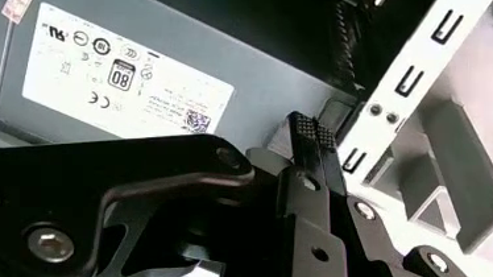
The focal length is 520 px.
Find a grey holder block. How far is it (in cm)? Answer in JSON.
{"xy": [429, 206], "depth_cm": 40.2}
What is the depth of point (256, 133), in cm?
21.6
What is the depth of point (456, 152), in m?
0.328
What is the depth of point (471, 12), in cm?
16.9
